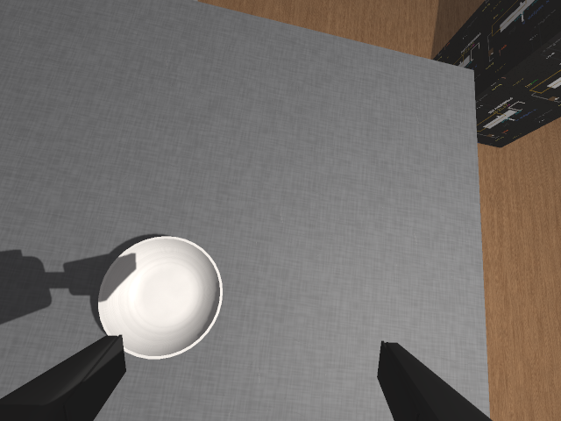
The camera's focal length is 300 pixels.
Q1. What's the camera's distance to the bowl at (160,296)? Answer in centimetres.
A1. 37.6

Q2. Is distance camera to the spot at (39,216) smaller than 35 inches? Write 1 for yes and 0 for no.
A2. 1

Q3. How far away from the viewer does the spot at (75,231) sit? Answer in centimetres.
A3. 38.3

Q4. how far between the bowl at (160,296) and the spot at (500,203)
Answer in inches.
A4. 70.1

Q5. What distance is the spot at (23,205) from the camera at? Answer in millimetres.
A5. 381

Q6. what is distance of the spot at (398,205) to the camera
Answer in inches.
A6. 18.3

